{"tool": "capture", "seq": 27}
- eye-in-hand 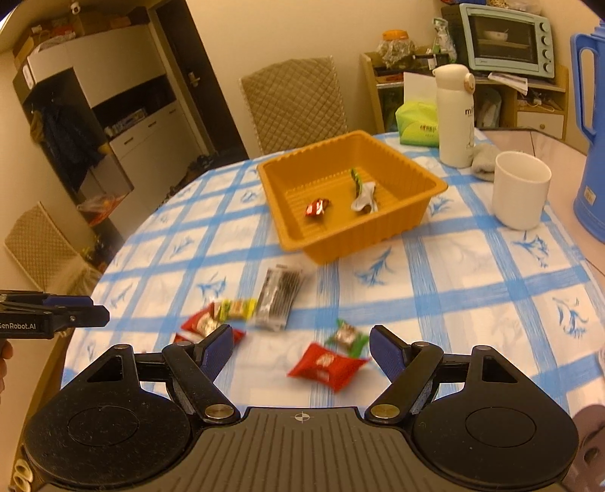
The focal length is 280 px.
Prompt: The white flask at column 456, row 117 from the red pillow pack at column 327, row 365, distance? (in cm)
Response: 43.6 centimeters

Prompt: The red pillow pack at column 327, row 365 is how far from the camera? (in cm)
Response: 23.8 centimeters

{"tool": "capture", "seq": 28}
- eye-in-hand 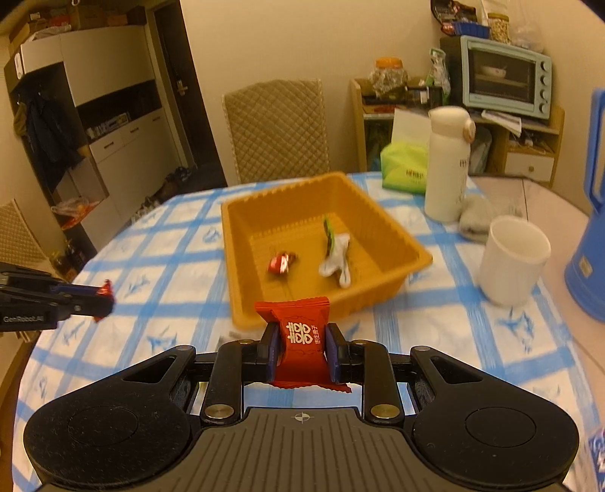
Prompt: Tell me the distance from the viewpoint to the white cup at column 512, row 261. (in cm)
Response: 24.4 centimeters

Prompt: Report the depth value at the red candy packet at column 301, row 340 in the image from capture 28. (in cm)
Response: 12.6 centimeters

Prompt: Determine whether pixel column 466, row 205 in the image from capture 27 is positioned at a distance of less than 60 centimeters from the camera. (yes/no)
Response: yes

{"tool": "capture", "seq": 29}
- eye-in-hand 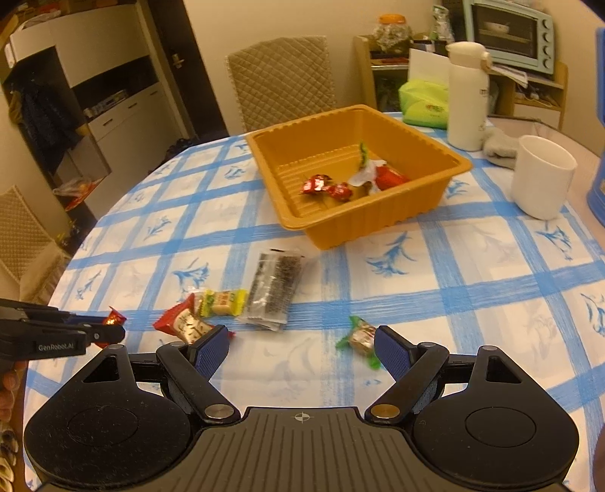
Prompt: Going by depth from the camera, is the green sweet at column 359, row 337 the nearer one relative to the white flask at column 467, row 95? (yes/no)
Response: yes

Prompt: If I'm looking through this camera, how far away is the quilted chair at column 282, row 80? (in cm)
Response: 102.6 centimeters

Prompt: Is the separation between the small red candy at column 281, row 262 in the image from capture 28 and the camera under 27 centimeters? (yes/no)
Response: no

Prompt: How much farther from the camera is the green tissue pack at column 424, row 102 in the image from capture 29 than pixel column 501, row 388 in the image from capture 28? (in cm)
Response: 39.1 centimeters

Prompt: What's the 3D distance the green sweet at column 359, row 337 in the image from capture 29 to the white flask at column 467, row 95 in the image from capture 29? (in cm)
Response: 40.2 centimeters

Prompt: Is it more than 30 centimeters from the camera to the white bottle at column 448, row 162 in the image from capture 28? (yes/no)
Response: yes

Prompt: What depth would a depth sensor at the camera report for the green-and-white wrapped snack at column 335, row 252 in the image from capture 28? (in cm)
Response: 38.2 centimeters

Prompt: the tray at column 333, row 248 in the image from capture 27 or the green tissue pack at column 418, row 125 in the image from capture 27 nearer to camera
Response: the tray

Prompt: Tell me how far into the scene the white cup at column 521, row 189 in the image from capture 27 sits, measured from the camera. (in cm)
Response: 26.3 centimeters

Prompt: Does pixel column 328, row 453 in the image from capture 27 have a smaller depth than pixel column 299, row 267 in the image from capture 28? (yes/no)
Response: yes

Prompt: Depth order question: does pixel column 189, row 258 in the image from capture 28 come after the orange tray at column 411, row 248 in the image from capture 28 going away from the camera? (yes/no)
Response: yes

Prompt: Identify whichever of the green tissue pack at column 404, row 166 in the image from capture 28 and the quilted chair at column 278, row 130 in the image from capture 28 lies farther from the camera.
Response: the quilted chair

